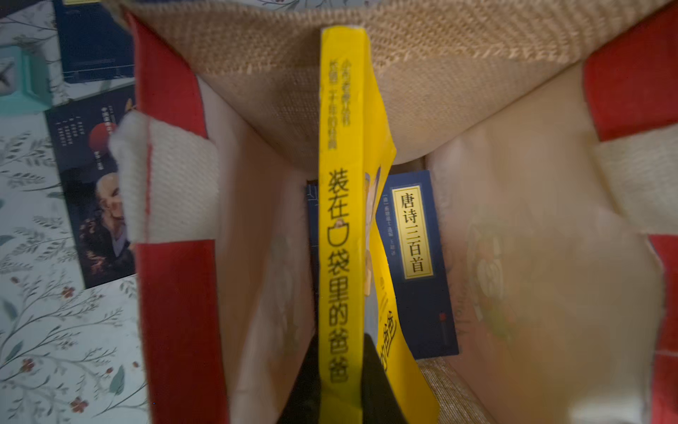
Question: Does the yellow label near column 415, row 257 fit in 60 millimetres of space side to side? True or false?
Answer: true

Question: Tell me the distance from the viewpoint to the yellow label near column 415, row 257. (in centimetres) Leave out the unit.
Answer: 21.8

